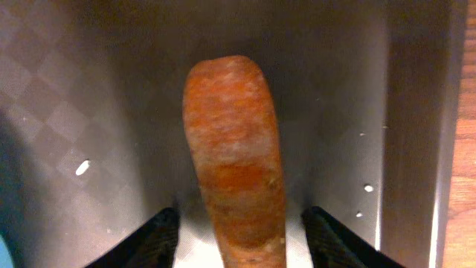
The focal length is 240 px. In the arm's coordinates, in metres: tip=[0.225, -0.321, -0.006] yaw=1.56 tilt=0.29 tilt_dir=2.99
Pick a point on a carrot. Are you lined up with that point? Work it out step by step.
Carrot: pixel (228, 109)
Going straight down, the gripper lands at: (237, 220)
Offset right in the picture ≈ -0.003 m
Offset up in the picture ≈ 0.045 m
Picture right, in the arm's axes = (cos(yaw), sin(yaw)) = (cos(1.56), sin(1.56)) = (0.011, 1.000)
Picture up, in the arm's axes = (-sin(yaw), cos(yaw)) = (-1.000, 0.011)
Move = offset right · picture right + offset up · picture up = -0.003 · (0.011, 1.000) + 0.045 · (-1.000, 0.011) = (-0.045, -0.003) m
Target = tip + move = (0.225, -0.321) + (-0.045, -0.003) = (0.180, -0.324) m
Distance to move = √((-0.045)² + (-0.003)²) = 0.045 m
Lined up (within 0.02 m)? 0.045 ≥ 0.02, so no
